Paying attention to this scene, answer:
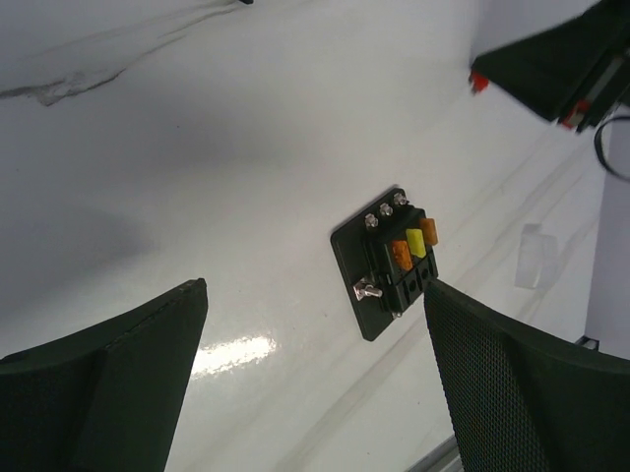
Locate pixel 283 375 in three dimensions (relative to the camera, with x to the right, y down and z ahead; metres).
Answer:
(-0.018, 0.080, 0.222)

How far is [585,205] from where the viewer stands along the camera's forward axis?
0.541 m

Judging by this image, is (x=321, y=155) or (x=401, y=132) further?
(x=401, y=132)

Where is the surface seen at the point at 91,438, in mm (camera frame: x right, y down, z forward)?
(-45, 40, 76)

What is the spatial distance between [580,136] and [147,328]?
1.872 ft

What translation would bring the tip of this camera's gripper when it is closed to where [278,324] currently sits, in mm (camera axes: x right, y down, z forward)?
(-15, 31, 65)

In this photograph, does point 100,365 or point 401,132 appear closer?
point 100,365

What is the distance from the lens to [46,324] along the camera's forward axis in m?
0.144

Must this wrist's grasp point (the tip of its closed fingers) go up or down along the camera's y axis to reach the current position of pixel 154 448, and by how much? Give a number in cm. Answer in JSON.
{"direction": "down", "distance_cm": 4.0}

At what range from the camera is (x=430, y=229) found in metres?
0.249

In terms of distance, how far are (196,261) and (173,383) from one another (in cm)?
7.1

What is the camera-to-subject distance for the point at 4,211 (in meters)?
0.131

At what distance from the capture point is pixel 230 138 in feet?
0.594

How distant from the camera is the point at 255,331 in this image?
205 millimetres

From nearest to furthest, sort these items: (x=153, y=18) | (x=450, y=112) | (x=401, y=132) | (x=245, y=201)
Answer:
(x=153, y=18) → (x=245, y=201) → (x=401, y=132) → (x=450, y=112)

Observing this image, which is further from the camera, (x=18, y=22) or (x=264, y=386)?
(x=264, y=386)

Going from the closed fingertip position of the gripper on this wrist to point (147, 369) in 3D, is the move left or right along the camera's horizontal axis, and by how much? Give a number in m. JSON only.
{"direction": "left", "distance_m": 0.038}

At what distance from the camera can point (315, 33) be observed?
0.204m

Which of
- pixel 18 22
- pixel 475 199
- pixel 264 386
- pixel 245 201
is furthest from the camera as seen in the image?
pixel 475 199

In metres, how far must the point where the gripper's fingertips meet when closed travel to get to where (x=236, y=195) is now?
0.062

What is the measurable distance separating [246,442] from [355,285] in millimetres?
109

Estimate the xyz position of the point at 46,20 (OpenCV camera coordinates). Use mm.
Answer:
(-92, -75, 131)

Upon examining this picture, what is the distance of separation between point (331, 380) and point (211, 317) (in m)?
0.101

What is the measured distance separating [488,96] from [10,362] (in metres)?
0.359

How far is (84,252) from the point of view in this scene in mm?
148

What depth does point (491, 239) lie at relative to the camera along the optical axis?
367 mm

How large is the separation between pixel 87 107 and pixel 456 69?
25.6cm
